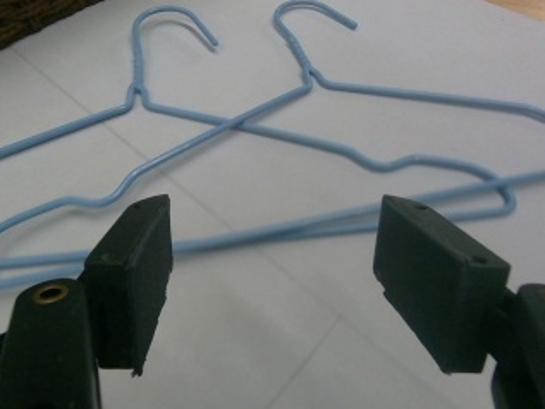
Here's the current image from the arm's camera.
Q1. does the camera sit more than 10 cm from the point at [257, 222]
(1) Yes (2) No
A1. 1

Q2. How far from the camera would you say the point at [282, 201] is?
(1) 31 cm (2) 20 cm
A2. 2

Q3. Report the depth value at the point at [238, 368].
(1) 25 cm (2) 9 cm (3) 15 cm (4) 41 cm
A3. 3

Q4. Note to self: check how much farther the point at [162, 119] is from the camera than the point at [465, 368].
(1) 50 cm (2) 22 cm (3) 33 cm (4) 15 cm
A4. 4

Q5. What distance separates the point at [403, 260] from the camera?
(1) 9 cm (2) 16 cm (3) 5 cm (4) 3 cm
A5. 1

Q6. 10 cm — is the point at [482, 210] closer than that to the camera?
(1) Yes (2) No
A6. 2

